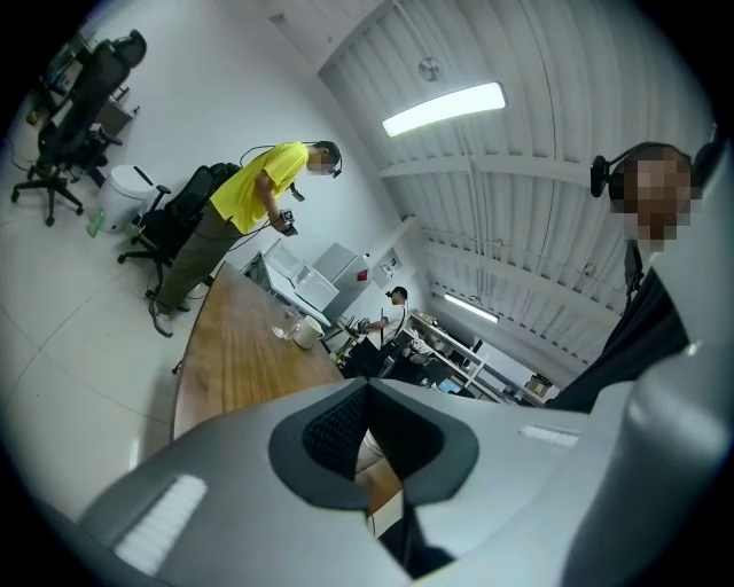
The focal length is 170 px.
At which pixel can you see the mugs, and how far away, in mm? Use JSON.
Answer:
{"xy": [306, 334], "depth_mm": 655}

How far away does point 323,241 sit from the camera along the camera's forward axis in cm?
223.6

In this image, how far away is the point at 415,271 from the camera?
11.116ft

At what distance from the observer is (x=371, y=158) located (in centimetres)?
214.9

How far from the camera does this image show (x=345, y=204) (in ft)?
7.281

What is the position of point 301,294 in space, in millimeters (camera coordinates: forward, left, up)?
(1351, 529, -22)

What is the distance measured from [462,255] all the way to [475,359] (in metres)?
2.069

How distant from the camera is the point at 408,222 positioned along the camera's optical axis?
112.20 inches

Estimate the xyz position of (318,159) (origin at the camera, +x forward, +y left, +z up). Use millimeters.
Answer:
(1020, 337, 927)

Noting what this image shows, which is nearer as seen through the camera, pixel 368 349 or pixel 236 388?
pixel 236 388

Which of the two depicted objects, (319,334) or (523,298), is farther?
(523,298)

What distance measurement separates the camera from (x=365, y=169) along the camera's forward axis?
2171 millimetres

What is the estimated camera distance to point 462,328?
4059mm

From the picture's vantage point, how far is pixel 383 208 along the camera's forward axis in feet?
8.552

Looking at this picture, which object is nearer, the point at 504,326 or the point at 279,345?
the point at 279,345

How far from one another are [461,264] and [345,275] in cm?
228.6

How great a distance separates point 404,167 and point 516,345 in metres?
4.073

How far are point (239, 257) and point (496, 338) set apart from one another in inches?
191.65
